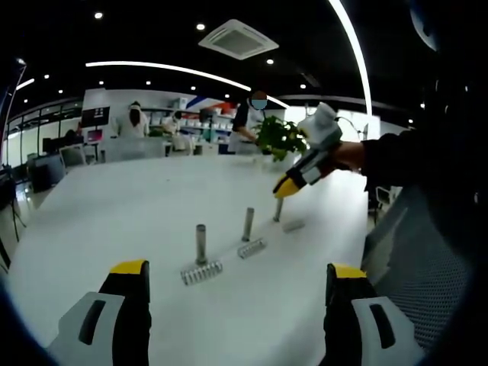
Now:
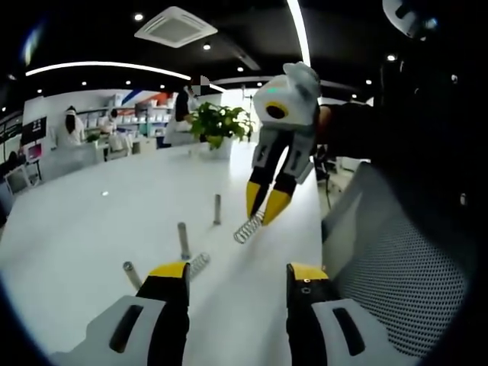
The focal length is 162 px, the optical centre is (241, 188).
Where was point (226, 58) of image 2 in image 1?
[289, 74]
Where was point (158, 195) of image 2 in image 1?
[223, 191]
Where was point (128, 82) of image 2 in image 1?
[193, 88]
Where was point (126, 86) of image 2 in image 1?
[190, 91]
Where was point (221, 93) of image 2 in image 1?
[284, 109]
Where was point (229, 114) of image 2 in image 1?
[293, 130]
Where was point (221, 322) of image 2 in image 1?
[265, 295]
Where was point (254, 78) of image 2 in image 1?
[316, 96]
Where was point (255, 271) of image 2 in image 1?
[303, 261]
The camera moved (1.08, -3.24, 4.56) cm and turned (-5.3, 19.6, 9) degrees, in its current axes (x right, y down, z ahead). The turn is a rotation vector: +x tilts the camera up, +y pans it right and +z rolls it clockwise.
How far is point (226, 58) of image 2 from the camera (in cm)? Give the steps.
In image 1: (289, 74)
Lens distortion: too large to triangulate
Estimated depth ~ 297.7 cm
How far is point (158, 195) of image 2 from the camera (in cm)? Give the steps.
In image 1: (223, 191)
Lens distortion: too large to triangulate
Estimated depth ~ 39.8 cm
